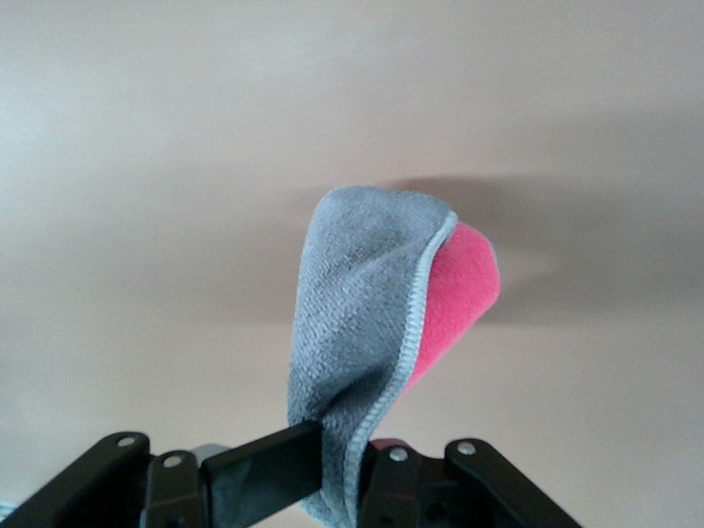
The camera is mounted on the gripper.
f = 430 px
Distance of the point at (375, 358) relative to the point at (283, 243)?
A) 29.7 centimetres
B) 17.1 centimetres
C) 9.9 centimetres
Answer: A)
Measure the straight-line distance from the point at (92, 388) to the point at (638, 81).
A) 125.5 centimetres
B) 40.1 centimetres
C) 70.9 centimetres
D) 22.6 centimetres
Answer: C)
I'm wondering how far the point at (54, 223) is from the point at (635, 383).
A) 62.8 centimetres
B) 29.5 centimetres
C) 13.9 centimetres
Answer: A)
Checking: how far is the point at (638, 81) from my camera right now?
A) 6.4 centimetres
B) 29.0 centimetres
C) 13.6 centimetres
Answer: B)
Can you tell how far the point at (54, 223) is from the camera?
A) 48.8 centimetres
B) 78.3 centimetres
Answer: A)
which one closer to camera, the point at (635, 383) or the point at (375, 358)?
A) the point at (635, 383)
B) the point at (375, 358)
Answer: B)
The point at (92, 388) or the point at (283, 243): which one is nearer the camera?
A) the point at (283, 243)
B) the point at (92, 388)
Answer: A)
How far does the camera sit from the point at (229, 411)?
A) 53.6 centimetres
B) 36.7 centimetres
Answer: A)
